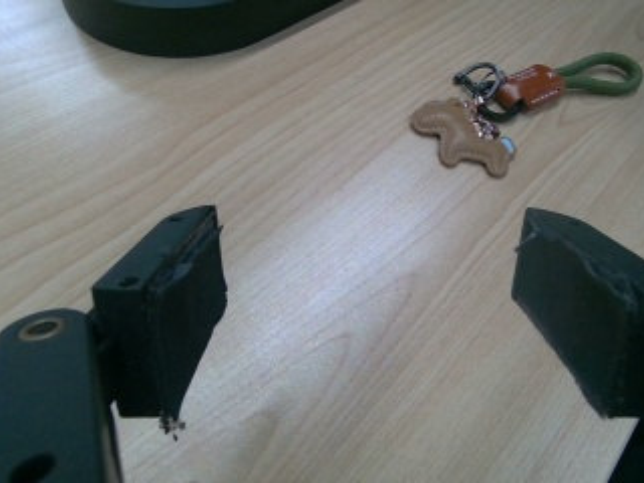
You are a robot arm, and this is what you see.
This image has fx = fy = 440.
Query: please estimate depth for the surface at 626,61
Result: 26.7 cm
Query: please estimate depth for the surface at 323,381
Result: 16.1 cm
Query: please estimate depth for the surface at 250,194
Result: 20.5 cm
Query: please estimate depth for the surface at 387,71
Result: 25.9 cm
